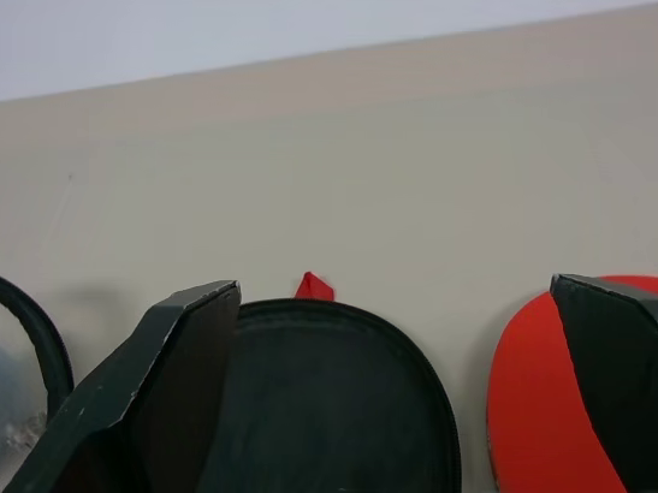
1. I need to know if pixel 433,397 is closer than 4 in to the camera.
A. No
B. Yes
A
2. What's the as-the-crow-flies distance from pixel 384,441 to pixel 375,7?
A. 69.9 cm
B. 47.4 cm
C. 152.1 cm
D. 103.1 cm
B
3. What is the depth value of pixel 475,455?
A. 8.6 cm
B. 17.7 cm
B
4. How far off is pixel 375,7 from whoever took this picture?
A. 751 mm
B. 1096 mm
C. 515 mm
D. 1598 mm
C
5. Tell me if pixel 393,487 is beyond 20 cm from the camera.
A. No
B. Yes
A
